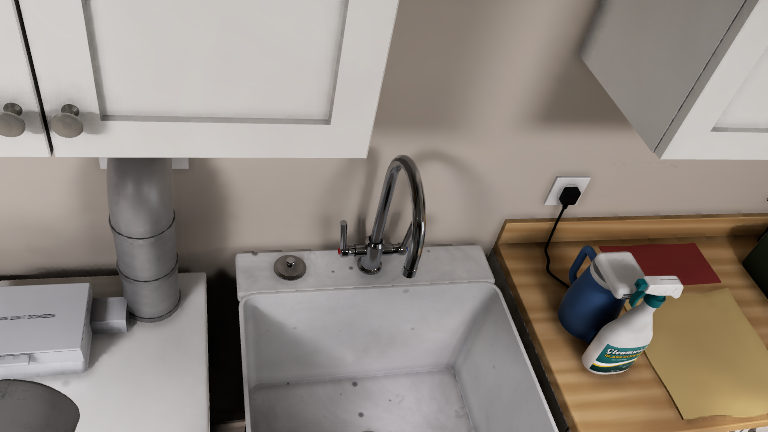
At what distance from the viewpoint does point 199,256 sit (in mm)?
1339

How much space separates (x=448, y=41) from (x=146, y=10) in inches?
22.47

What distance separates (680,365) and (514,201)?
1.587 feet

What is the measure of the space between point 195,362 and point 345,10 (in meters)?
0.738

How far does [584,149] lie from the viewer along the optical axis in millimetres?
1344

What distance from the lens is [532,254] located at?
1489 millimetres

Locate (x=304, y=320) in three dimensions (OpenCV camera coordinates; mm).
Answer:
(-169, 222, 1352)

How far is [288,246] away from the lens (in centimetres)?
137.3

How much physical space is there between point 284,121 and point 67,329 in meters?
0.590

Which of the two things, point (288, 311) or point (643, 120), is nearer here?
point (643, 120)

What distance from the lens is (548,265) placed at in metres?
1.465

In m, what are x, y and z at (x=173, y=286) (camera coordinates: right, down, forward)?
(-0.387, 0.130, 1.170)

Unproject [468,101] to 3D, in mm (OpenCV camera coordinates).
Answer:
(158, -214, 1187)

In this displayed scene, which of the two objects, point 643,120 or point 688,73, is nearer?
point 688,73

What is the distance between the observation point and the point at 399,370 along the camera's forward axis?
1559 mm

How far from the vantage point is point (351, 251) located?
1317mm

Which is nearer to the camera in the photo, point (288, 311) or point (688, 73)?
point (688, 73)

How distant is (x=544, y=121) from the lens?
4.143 ft

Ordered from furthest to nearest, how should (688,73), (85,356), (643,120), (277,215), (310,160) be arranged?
(277,215) → (310,160) → (85,356) → (643,120) → (688,73)

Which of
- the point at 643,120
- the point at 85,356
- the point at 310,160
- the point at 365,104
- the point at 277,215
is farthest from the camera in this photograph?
the point at 277,215

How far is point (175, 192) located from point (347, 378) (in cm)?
62.1

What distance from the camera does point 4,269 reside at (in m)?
1.253

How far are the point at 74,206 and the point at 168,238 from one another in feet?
0.775
